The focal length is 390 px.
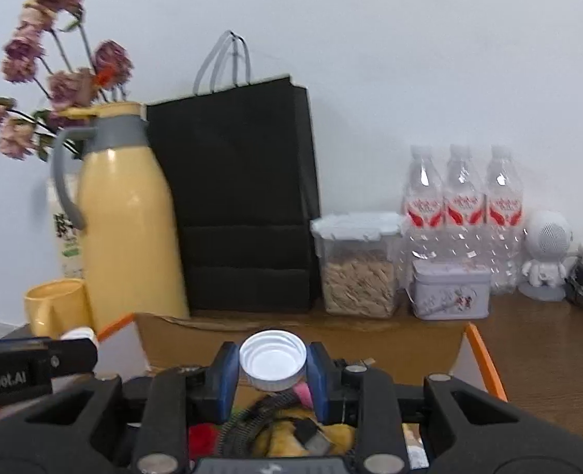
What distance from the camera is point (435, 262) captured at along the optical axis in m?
0.516

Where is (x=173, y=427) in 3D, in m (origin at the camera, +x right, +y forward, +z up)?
(-0.023, 0.065, -0.037)

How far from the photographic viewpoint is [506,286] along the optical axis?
53.4cm

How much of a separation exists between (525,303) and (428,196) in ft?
0.718

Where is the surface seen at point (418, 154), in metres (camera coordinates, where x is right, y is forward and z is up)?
(0.189, 0.543, 0.124)

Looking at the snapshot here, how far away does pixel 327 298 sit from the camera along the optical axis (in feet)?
1.709

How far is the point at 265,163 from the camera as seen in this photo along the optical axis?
0.517m

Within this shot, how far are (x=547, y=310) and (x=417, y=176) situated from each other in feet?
0.922

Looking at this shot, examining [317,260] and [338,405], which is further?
[317,260]

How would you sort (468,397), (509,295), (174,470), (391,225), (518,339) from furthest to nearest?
(509,295) → (391,225) → (518,339) → (468,397) → (174,470)

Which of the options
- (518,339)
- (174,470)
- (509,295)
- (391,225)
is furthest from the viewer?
(509,295)

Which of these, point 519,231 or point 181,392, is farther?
point 519,231

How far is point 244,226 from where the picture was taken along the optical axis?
54.4 cm

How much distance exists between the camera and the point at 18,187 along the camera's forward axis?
31.39 inches

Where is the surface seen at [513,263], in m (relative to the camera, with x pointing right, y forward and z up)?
(0.343, 0.522, -0.036)

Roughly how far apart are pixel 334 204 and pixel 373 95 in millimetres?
188

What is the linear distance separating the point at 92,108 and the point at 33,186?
0.520 m

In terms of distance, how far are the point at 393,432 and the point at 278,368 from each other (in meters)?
0.072

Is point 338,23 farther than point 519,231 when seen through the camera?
Yes

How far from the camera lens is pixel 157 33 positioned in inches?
24.74

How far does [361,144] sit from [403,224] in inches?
6.65

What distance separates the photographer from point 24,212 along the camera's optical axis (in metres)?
0.805

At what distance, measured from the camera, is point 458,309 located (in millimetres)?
464
